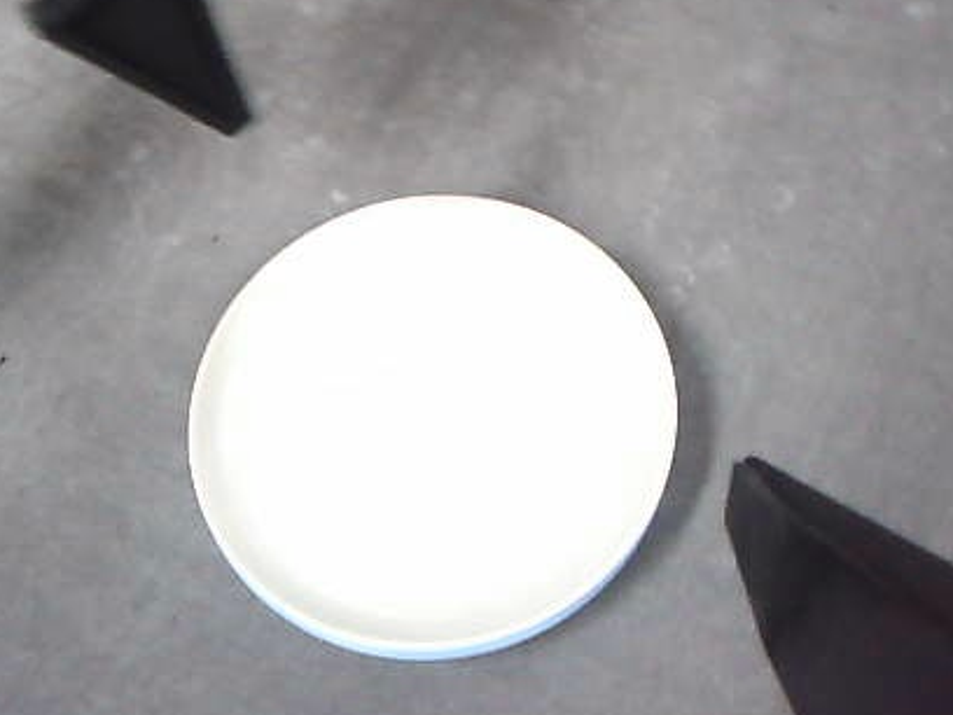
Identify whether the white plate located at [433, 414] is left or right of the gripper in the image.
=> right
I'd like the distance from the camera to the white plate.
=> approx. 46.2cm
